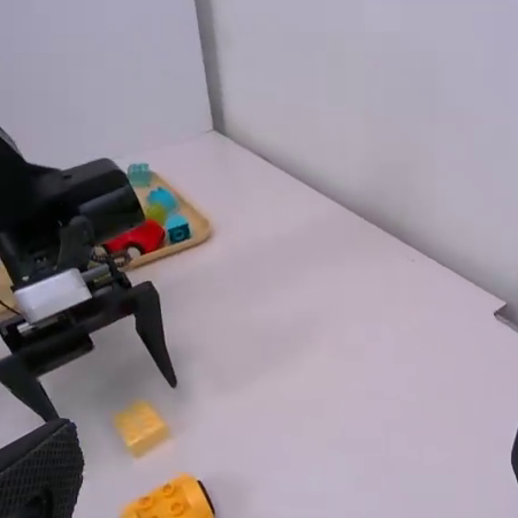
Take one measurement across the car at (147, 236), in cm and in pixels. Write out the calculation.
Actual size ≈ 6.2 cm
Opposite edges: (120, 251), (163, 228)
Size in pixels = √((163 - 120)² + (251 - 228)²) = 49 px
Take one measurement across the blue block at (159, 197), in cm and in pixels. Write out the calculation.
Actual size ≈ 4.3 cm
Opposite edges: (150, 193), (177, 205)
Size in pixels = √((177 - 150)² + (205 - 193)²) = 30 px
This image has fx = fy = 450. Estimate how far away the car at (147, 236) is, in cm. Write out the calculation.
Distance = focal length × actual size / size in pixels = 450 × 6.2 / 49 = 56.9 cm
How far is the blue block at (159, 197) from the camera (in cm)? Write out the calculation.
Distance = focal length × actual size / size in pixels = 450 × 4.3 / 30 = 64.5 cm
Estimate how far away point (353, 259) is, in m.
0.577
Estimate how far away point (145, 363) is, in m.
0.447
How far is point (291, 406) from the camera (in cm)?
39.9
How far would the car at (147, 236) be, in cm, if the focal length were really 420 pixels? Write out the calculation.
Distance = focal length × actual size / size in pixels = 420 × 6.2 / 49 = 53.1 cm
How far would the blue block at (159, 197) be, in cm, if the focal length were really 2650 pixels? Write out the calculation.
Distance = focal length × actual size / size in pixels = 2650 × 4.3 / 30 = 379.8 cm
